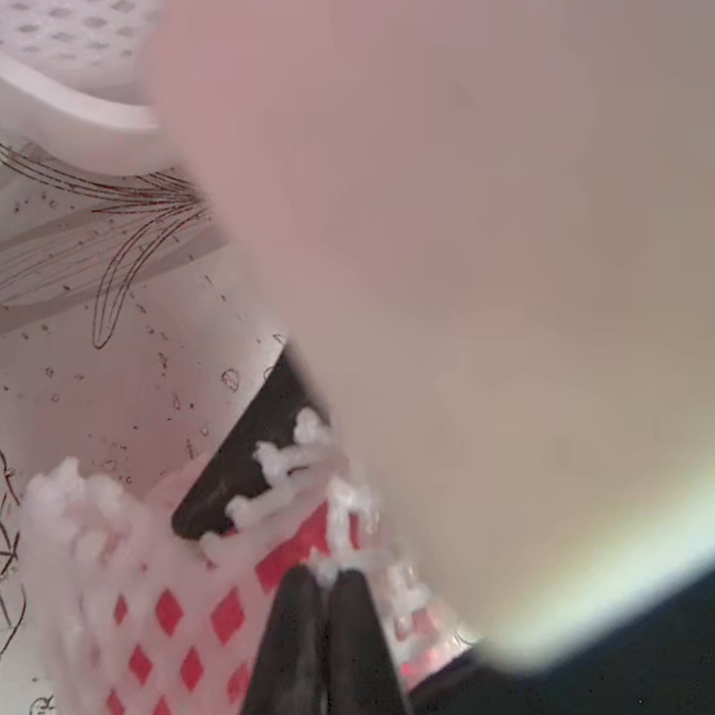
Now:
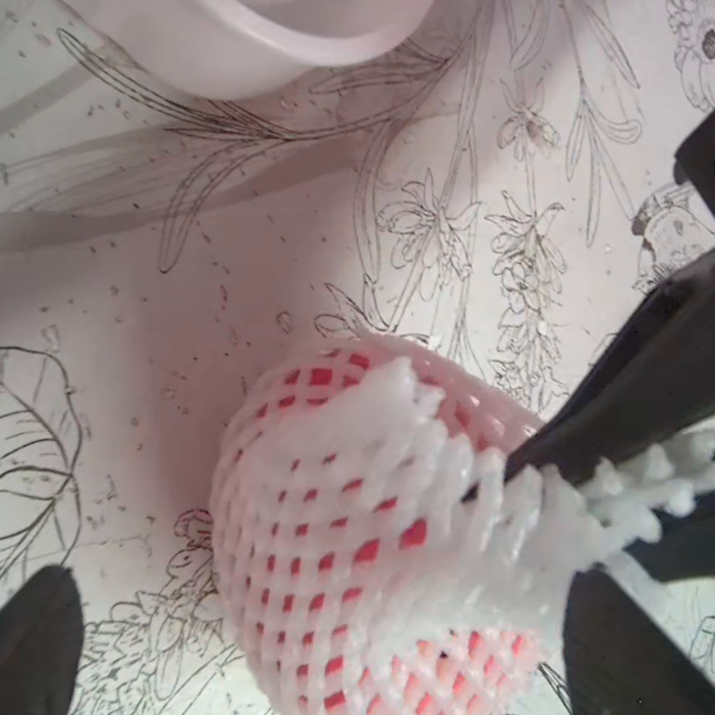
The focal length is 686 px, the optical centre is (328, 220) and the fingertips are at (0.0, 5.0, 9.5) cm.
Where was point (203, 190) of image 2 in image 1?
[135, 263]
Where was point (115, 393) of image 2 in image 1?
[54, 471]
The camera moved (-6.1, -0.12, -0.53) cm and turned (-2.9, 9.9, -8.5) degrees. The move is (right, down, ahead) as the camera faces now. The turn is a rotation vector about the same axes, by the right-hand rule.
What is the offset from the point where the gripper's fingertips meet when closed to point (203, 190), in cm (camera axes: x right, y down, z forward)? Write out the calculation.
Same point in image 1: (135, 263)
Lens distortion: small
With the camera's turn undone = (135, 263) rotated by (2.9, -9.9, 8.5) degrees = (-2, 190)
Shift in x = -2 − 203 = -205 px
Pixels from centre = -2 − 328 = -330 px
Depth = (focal length × move right − pixels from centre × move ahead) ÷ shift = (686 × (-6.1) − (-330) × (-0.53)) ÷ (-205) = (-4184.6 − 174.9) ÷ (-205) = -4359.5 ÷ (-205) = 21.3 cm
Right of the camera = (x − centre x) × depth ÷ focal length = (203 − 328) × 21.3 ÷ 686 = -3.9 cm
Down from the camera = (y − centre y) × depth ÷ focal length = (190 − 220) × 21.3 ÷ 686 = -0.9 cm
Offset = (right, down, depth) − fingertips = (-3.9, -0.9, 21.3) − (0.0, 5.0, 9.5) = (-3.9, -5.9, 11.8) cm
Between the fingers? no
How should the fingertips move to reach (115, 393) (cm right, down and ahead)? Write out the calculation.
Same point in image 1: (54, 471)
Lens distortion: small
With the camera's turn undone = (54, 471) rotated by (2.9, -9.9, 8.5) degrees = (-125, 399)
Shift in x = -125 − 115 = -240 px
Pixels from centre = -125 − 328 = -453 px
Depth = (focal length × move right − pixels from centre × move ahead) ÷ shift = (686 × (-6.1) − (-453) × (-0.53)) ÷ (-240) = (-4184.6 − 240.09) ÷ (-240) = -4424.69 ÷ (-240) = 18.4 cm
Right of the camera ≈ -5.7 cm
Down from the camera ≈ 4.3 cm
Offset = (right, down, depth) − fingertips = (-5.7, 4.3, 18.4) − (0.0, 5.0, 9.5) = (-5.7, -0.7, 8.9) cm
Between the fingers? no
